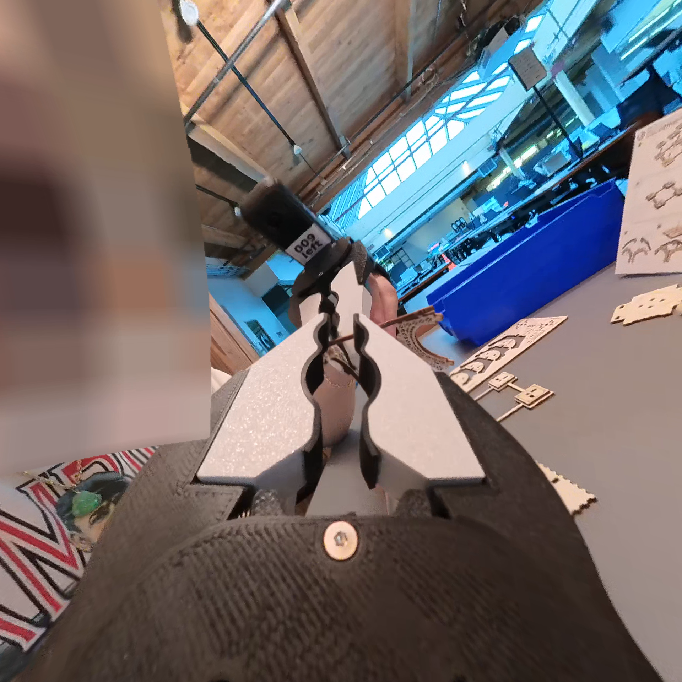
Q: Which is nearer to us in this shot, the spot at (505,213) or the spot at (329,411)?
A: The spot at (329,411) is nearer the lens.
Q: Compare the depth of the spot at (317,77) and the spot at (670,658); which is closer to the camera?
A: It's the spot at (670,658).
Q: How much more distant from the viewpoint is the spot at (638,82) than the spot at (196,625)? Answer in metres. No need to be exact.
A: Close to 3.9 m.
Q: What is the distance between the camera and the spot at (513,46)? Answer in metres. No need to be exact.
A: I'd estimate 4.1 m.
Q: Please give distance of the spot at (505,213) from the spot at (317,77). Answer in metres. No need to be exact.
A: My estimate is 2.8 m.
